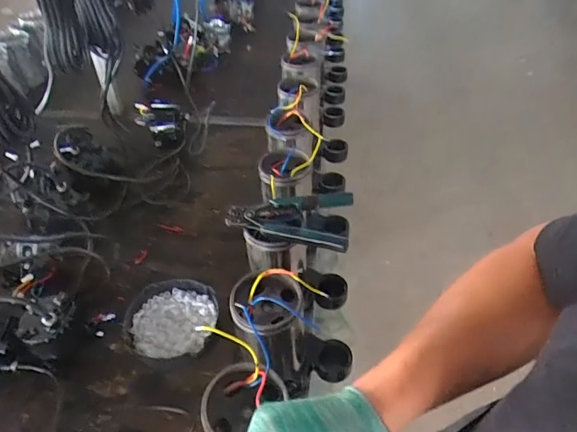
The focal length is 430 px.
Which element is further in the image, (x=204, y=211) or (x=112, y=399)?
(x=204, y=211)

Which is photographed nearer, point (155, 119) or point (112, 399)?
point (112, 399)

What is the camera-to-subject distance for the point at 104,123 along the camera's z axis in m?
1.007

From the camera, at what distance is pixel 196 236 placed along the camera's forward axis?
877 millimetres

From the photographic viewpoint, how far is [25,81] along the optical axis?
1222 mm

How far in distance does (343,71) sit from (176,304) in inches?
37.72

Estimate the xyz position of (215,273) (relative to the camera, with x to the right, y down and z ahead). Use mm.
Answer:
(-134, 107, 798)

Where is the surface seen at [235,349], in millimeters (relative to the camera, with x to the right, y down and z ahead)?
(-84, 211, 684)

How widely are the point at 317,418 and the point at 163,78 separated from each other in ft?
3.904

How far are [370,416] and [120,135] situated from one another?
35.88 inches

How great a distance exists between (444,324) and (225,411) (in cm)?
25.3

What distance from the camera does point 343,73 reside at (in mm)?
1349

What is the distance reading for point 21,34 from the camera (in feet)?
3.938

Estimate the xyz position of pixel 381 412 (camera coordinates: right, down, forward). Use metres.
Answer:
(0.071, 0.150, 0.329)

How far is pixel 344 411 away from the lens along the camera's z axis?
1.055 feet

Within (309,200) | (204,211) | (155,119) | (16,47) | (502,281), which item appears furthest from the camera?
(16,47)

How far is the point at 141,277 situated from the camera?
2.657 feet

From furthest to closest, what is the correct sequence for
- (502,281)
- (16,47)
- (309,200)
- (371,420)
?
(16,47) > (309,200) > (502,281) > (371,420)

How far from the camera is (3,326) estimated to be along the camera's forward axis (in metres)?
0.657

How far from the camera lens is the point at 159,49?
129.3 centimetres

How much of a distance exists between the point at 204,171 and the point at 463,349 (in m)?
0.766

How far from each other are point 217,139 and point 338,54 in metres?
0.545

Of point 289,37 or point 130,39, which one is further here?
point 130,39
